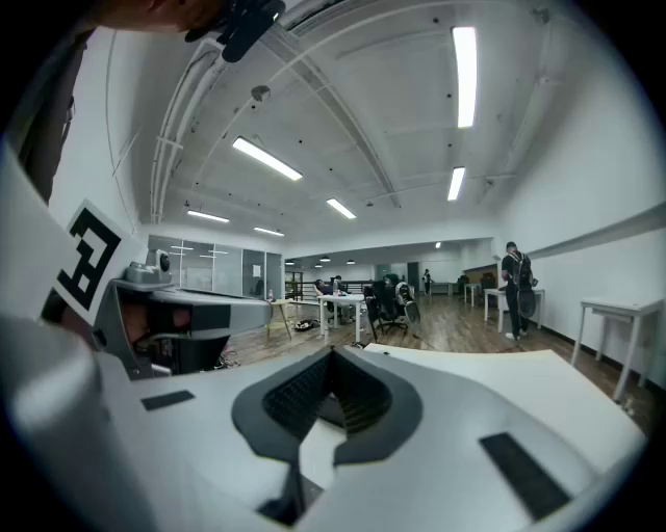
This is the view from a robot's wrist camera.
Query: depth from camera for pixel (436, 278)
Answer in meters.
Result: Close to 4.976m.
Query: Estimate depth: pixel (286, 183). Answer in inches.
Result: 139.1in.
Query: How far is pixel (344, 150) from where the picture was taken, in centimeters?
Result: 253.3cm.
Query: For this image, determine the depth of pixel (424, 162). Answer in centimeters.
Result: Around 254.1cm.
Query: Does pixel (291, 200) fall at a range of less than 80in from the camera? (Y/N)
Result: N
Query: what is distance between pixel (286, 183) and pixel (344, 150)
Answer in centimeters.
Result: approx 171.2cm
